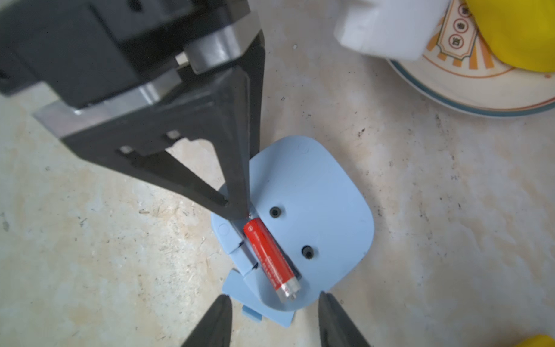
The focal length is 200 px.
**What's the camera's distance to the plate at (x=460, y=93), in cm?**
15.6 centimetres

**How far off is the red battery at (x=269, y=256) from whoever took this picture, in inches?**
4.7 inches

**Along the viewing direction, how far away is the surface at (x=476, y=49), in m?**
0.167 metres

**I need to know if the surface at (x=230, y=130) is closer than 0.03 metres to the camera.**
no

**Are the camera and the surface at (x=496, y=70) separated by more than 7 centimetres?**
yes

